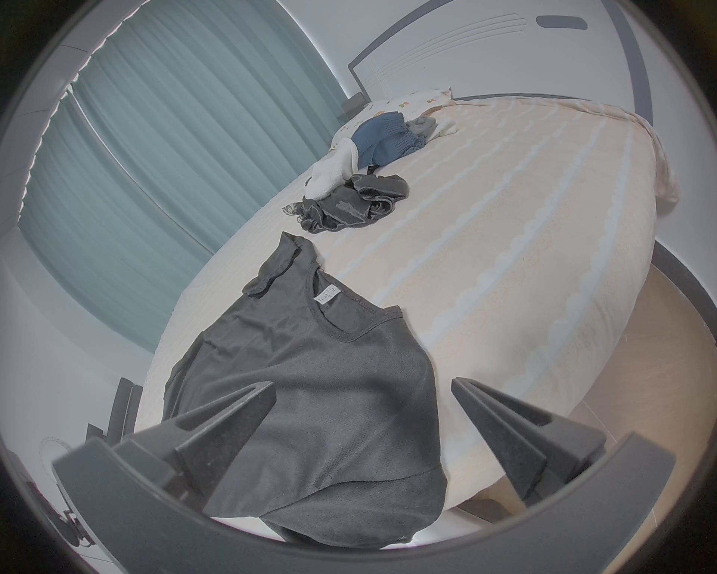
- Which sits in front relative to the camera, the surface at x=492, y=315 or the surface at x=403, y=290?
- The surface at x=492, y=315
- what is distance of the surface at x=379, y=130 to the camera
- 15.0 inches
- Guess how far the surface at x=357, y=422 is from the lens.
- 5.3 inches
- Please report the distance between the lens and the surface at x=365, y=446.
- 4.7 inches
